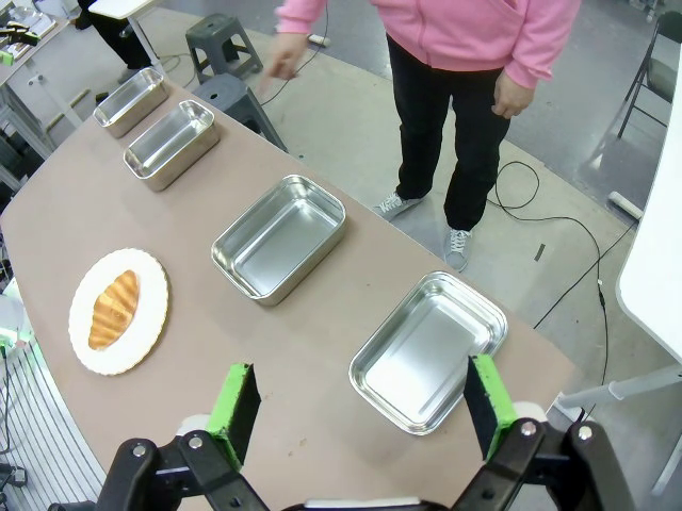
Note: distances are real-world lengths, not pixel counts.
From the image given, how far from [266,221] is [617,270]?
152.4 centimetres

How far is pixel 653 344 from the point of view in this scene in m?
1.205

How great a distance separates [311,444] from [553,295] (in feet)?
4.225

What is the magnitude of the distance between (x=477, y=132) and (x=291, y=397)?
84.1 centimetres

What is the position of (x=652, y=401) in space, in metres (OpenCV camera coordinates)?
(1.255, 0.560, 1.111)

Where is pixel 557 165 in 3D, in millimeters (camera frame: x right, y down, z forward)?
(1052, -477, 1629)

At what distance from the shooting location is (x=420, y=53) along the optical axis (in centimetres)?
77.4

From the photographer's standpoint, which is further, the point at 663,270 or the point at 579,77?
the point at 579,77

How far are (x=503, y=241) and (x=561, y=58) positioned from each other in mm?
1537

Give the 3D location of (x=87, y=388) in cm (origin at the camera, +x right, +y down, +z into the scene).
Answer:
(-42.7, 21.0, 52.4)

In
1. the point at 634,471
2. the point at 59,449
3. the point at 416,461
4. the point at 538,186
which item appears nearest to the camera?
the point at 416,461

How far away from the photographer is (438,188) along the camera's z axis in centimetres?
166.6

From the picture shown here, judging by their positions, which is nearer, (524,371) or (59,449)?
(524,371)

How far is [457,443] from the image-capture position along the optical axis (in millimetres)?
433

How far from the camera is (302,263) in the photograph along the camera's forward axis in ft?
1.685

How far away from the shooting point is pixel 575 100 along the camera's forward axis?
5.911 ft

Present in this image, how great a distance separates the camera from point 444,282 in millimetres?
480

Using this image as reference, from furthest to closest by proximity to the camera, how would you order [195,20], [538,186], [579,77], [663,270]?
1. [195,20]
2. [579,77]
3. [538,186]
4. [663,270]

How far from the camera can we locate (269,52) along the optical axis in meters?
2.340

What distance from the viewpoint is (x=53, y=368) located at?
21.49 inches

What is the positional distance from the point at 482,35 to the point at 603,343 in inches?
49.41

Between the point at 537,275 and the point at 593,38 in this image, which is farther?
the point at 593,38

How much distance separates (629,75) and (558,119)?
942 mm
